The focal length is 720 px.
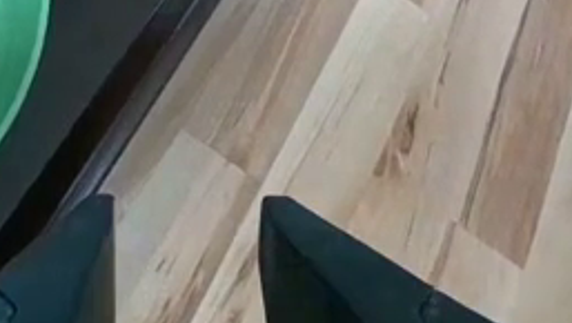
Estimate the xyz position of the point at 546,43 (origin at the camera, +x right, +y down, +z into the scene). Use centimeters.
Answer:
(14.5, -6.9, 44.7)

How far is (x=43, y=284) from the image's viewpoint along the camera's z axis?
0.07 metres

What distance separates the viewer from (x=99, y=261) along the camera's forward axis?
0.08m

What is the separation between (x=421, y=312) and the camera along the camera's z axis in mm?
74

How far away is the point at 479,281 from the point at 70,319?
12.68 inches

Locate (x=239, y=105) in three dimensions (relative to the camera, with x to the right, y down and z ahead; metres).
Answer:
(-0.023, -0.026, 0.337)

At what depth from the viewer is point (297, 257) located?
88mm

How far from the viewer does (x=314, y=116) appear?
354 millimetres

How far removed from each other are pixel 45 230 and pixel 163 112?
80 millimetres

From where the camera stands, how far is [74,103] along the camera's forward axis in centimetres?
29.3

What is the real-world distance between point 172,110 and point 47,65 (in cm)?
5.9

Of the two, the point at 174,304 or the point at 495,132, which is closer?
the point at 174,304

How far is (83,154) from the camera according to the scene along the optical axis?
283mm

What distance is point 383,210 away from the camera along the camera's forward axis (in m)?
0.35

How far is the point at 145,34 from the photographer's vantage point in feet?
1.05

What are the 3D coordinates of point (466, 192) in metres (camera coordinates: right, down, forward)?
(0.085, 0.014, 0.382)

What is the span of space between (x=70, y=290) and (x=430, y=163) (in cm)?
31.9

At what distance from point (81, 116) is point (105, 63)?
0.03 meters

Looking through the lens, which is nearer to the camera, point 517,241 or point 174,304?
point 174,304
